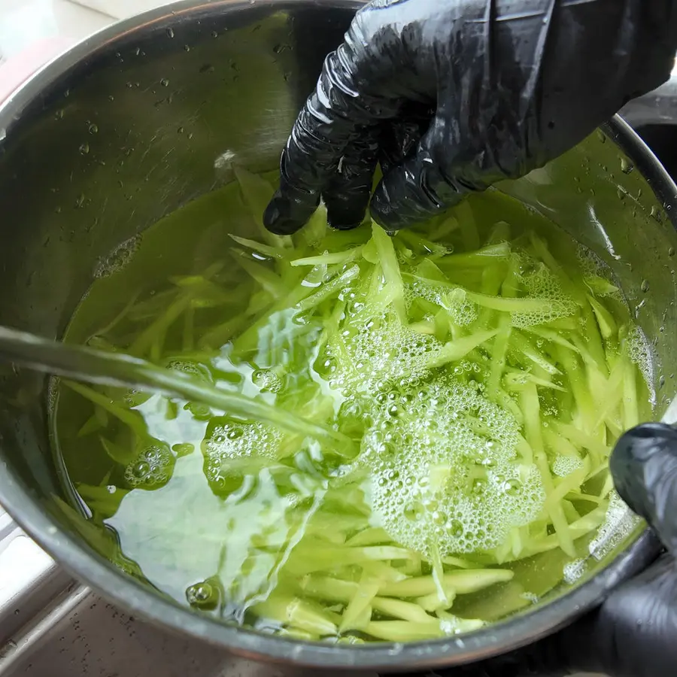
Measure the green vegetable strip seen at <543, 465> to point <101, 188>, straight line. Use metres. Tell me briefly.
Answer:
Roughly 0.206 metres in a straight line.
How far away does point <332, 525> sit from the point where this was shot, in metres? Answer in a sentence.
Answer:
That's 0.359 metres.
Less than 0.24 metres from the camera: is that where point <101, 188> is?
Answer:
no
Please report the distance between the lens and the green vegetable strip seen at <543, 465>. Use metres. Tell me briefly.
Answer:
0.365 metres, roughly.
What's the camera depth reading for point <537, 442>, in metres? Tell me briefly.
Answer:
Around 0.369 metres.
